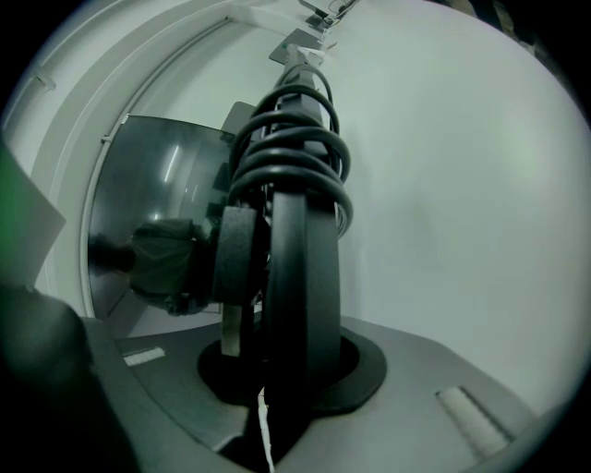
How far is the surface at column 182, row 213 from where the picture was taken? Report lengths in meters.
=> 0.232
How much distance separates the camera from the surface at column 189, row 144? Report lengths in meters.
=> 0.219
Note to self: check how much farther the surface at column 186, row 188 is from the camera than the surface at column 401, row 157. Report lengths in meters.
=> 0.108
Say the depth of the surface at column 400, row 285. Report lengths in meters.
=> 0.108
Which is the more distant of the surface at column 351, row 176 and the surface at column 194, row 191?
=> surface at column 194, row 191
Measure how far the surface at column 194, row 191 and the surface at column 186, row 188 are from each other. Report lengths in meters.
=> 0.019
